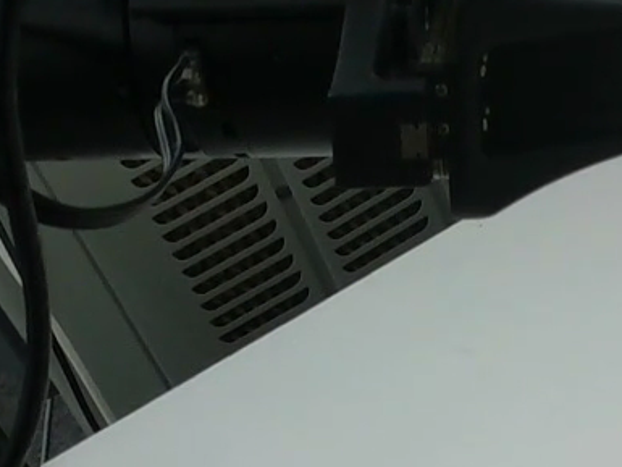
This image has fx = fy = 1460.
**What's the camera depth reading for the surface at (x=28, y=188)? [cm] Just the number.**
32.6

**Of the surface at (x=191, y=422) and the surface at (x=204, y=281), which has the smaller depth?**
surface at (x=191, y=422)

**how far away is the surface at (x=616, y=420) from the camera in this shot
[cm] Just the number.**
75.9

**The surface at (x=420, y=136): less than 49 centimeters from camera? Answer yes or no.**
Yes

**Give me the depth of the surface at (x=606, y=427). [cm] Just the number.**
75.7

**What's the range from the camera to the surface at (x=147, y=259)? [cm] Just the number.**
110.4

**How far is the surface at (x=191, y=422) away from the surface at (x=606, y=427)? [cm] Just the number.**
26.3

